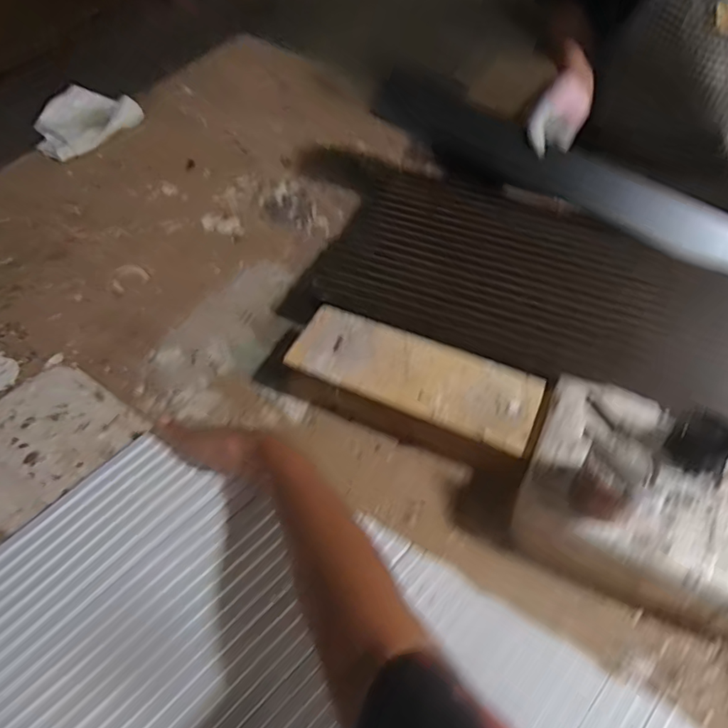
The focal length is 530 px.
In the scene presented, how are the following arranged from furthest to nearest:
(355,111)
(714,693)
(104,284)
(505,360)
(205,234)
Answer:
(355,111) > (205,234) > (104,284) > (505,360) > (714,693)

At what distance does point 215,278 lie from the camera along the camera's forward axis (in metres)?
0.828

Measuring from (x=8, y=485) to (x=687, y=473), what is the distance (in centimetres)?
67.8

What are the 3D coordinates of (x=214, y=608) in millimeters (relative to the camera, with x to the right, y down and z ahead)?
(-122, 203, 451)

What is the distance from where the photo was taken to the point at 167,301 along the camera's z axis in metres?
0.786

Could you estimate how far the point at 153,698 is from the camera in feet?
1.340

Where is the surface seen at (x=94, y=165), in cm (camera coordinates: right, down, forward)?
(-42.0, -31.3, 90.2)

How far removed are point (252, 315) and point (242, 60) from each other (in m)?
0.533

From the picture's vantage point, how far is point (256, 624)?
442 millimetres

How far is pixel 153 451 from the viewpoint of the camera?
1.752 feet

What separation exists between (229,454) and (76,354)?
0.356 m

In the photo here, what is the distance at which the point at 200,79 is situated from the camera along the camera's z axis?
1028 mm

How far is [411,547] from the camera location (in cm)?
48.4

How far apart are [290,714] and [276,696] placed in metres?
0.017

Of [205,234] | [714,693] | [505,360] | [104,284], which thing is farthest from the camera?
[205,234]

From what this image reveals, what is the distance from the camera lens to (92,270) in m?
0.812

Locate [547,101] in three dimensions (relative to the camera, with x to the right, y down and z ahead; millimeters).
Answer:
(266, -378, 751)

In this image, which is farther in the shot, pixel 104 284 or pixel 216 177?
pixel 216 177

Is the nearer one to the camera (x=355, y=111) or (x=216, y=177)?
(x=216, y=177)

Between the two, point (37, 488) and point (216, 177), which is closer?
point (37, 488)

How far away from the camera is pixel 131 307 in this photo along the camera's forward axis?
2.571ft

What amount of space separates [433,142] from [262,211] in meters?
0.339

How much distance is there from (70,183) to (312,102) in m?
0.453
